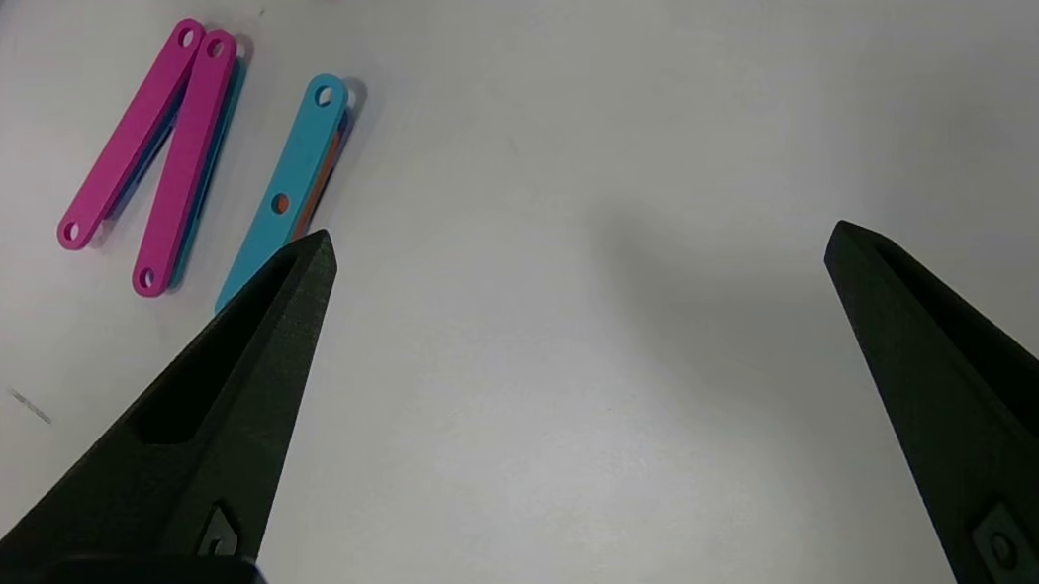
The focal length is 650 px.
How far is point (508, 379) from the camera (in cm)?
24.8
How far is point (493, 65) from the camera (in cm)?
26.7
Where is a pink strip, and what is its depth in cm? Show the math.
Location: (115, 165)
Endpoints: (66, 249), (199, 22)
Size in the image = √((199 − 66)² + (249 − 22)²) = 263 px
Real size ≈ 12.9 cm
Depth = focal length × real size ÷ size in the image = 650 × 12.9 ÷ 263 = 31.9 cm
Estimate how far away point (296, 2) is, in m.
0.30
